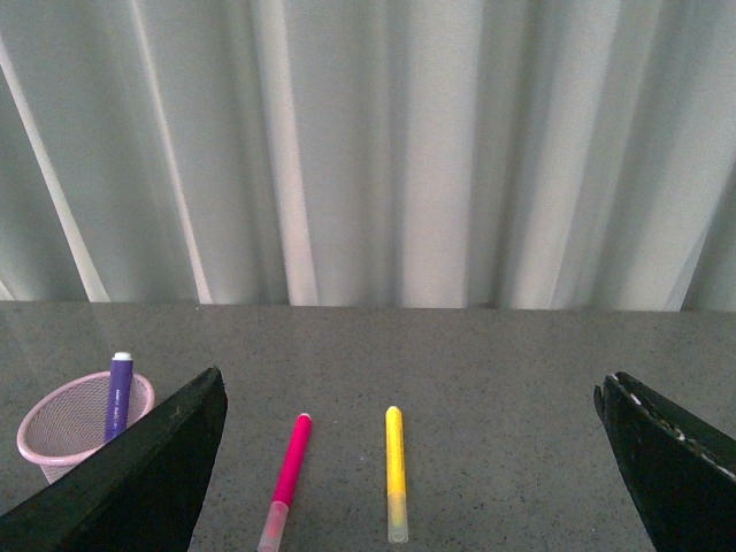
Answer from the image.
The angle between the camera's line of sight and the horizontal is 29 degrees.
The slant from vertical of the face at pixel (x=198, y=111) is 4 degrees.
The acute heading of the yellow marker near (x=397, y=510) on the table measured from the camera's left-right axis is 89 degrees.
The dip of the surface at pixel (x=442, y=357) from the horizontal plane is 0 degrees.
